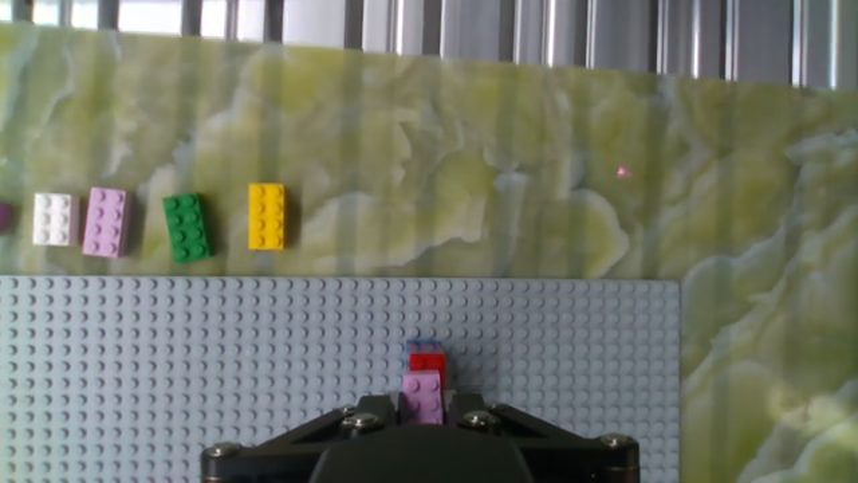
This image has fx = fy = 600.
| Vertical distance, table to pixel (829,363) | 0.0 inches |
